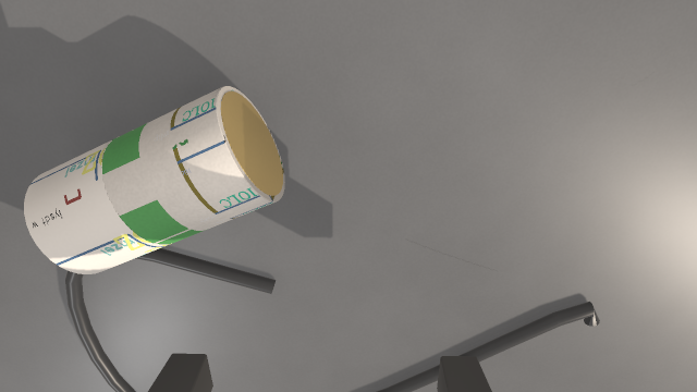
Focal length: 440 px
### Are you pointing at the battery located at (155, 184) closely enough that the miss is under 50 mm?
No.

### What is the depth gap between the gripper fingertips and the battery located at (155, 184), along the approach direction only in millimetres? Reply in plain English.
7 mm in the pointing direction.

